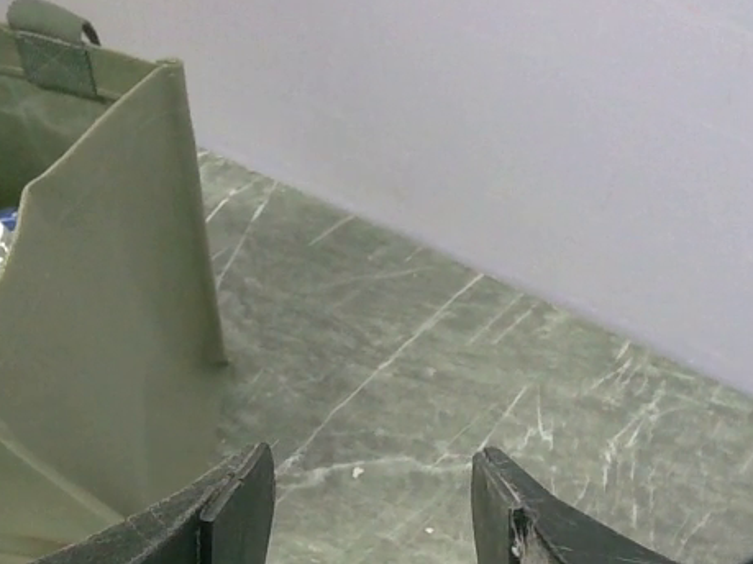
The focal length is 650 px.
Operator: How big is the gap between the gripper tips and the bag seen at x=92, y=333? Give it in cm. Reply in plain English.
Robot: 23.3 cm, roughly.
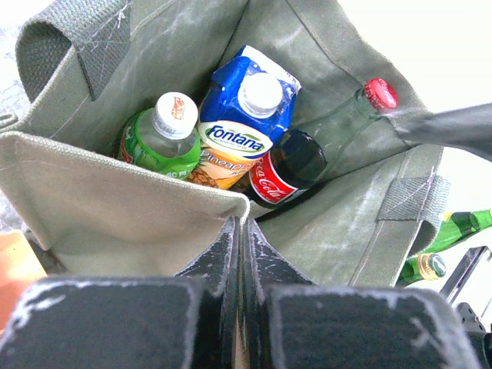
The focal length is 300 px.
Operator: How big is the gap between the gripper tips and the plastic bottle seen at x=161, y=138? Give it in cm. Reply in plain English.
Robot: 10.7 cm, roughly.
